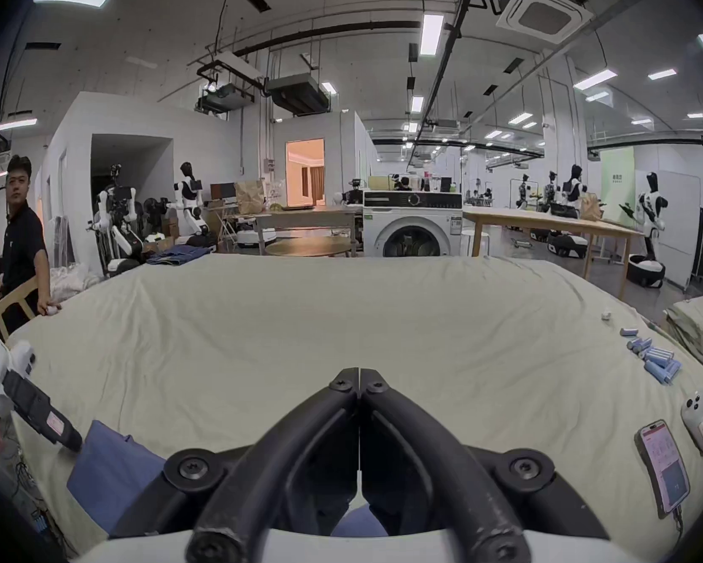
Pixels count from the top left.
Using depth, how far is the spot at (165, 228) from the spot at (270, 209) in m? Number only.
=> 3.78
Depth reading at the spot at (367, 171) in m? Number only.
=> 7.15
Which is more close to camera, the spot at (191, 226) or the spot at (399, 87)?
=> spot at (191, 226)
depth check: the spot at (536, 220) vs the spot at (165, 228), which is farther
=> spot at (165, 228)
What distance separates the spot at (248, 390) from the camera in m? Number only.
=> 0.31
how far between the spot at (191, 226) and the spot at (536, 220)
Measure in m. Number only.
=> 4.43
